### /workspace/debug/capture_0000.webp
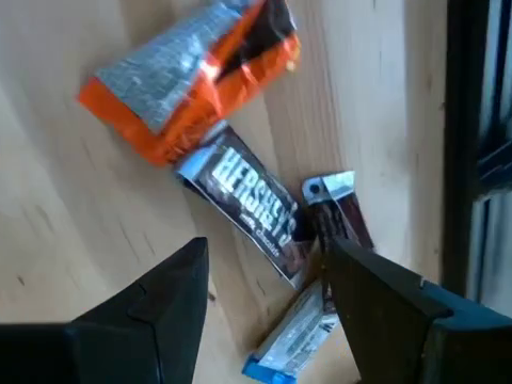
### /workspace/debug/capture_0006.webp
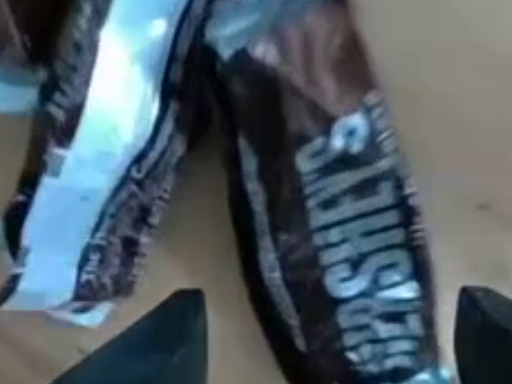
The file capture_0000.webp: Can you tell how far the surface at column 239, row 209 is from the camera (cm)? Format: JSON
{"value_cm": 13.9}

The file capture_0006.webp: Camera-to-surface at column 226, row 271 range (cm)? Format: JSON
{"value_cm": 12.9}

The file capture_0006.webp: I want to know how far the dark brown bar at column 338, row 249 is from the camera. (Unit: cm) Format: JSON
{"value_cm": 11.5}

